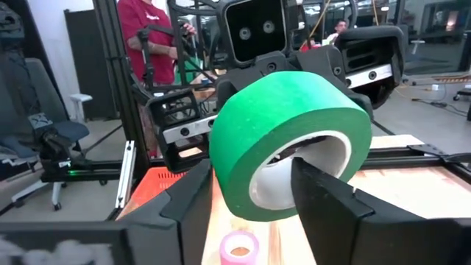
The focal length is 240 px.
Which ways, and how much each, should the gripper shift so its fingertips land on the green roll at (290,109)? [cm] 0.9 cm to the right / 3.4 cm up / 1.6 cm back
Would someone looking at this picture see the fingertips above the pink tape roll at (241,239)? yes
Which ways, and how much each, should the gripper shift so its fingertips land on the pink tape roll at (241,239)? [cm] 0.0 cm to the left / 23.2 cm down / 19.5 cm forward
